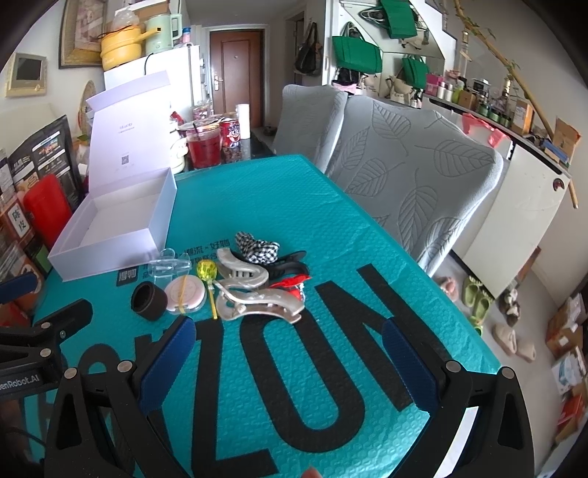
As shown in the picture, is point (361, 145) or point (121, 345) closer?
point (121, 345)

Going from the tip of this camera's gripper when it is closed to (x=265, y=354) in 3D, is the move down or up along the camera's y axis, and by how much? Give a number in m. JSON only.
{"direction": "down", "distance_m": 0.063}

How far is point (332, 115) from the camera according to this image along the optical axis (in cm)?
66.9

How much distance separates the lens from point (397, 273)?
0.268 metres

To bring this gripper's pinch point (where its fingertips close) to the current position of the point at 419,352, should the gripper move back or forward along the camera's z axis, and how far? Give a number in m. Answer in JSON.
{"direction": "back", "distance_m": 0.058}

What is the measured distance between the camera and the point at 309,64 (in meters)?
1.613

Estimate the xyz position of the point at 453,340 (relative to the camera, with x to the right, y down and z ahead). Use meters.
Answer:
(0.180, 0.098, 0.186)

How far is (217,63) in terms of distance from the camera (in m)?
2.605

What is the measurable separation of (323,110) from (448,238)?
2.081ft

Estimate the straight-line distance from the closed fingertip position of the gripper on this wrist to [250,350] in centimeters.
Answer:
10.4

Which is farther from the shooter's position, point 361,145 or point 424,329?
point 361,145

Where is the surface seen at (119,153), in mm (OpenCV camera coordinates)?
(-373, -215, 360)

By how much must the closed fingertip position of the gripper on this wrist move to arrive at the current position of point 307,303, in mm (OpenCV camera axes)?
(20, 21, 118)

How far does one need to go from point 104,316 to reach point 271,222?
0.937 feet

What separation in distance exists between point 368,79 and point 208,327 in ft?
7.266

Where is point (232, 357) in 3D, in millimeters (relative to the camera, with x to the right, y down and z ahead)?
(-54, 103, 198)

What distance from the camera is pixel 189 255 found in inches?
11.47

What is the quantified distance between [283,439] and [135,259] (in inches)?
11.45

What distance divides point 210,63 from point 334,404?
4166mm

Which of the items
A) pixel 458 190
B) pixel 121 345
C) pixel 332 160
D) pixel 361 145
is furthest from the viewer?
pixel 332 160

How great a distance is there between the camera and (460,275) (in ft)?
4.008

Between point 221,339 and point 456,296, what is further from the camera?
point 456,296

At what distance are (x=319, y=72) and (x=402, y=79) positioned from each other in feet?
2.874

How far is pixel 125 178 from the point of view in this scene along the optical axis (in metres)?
0.373

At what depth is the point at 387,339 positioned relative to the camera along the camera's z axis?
0.316ft

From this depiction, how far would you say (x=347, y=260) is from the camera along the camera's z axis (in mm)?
292

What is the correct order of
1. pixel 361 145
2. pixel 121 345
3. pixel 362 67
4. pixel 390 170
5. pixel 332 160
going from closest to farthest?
pixel 121 345 < pixel 390 170 < pixel 361 145 < pixel 332 160 < pixel 362 67
